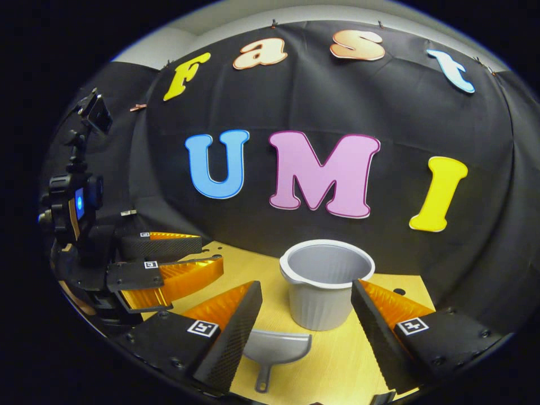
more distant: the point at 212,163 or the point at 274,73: The point at 212,163
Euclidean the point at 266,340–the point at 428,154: 0.796 metres
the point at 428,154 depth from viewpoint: 0.377 metres
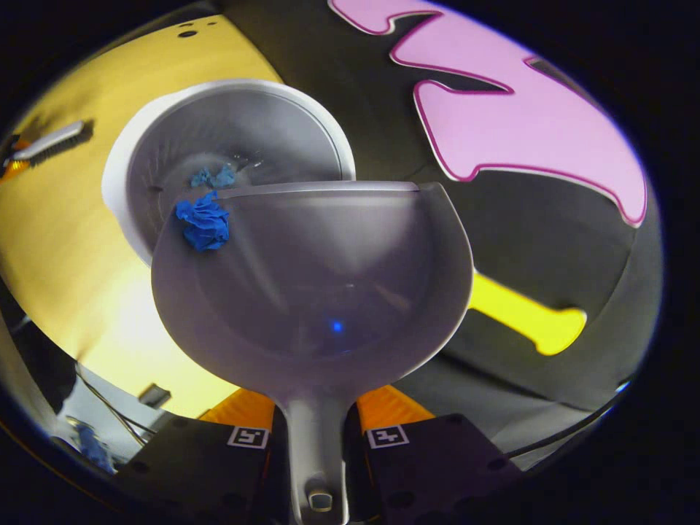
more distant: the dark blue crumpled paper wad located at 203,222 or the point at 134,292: The point at 134,292
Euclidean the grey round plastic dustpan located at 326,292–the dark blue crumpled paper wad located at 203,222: 0.104 metres
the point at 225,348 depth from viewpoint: 0.117 metres
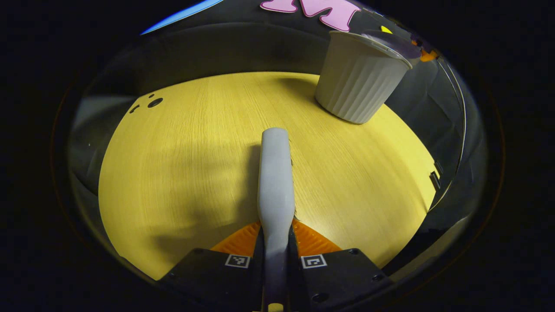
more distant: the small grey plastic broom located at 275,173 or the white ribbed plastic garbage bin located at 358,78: The white ribbed plastic garbage bin
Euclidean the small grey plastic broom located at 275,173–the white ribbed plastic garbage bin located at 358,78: 0.244 metres
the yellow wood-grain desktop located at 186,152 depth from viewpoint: 0.190 metres
